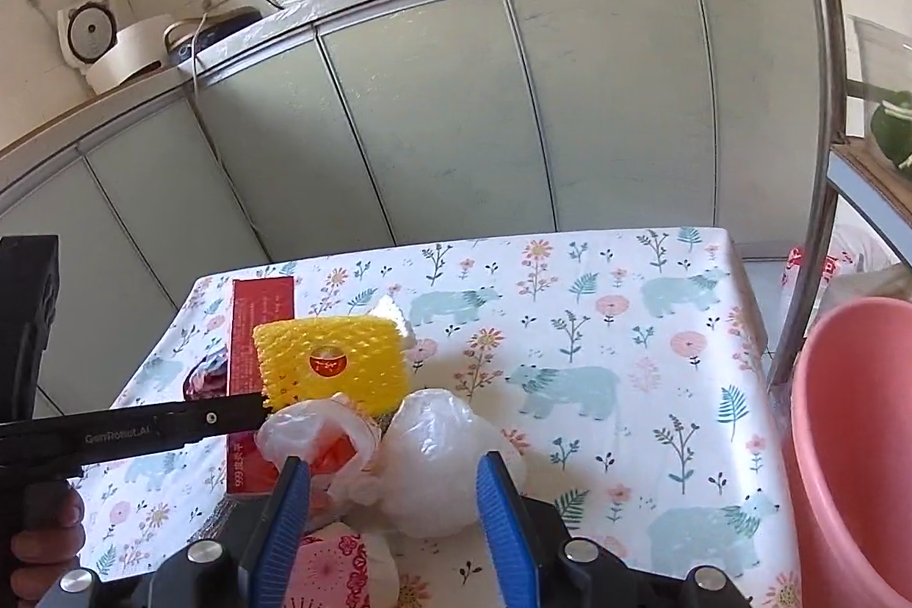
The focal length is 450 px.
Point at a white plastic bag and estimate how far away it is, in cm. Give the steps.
Pixel: (433, 443)
Edge pixels: (381, 509), (488, 422)
Span in pixels = √((488 - 381)² + (509 - 422)²) = 138 px
True span ≈ 5.9 cm
Distance from the camera = focal length × true span / span in pixels = 450 × 5.9 / 138 = 19.2 cm
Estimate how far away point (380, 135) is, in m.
0.916
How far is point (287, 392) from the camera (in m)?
0.217
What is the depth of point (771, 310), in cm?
74.9
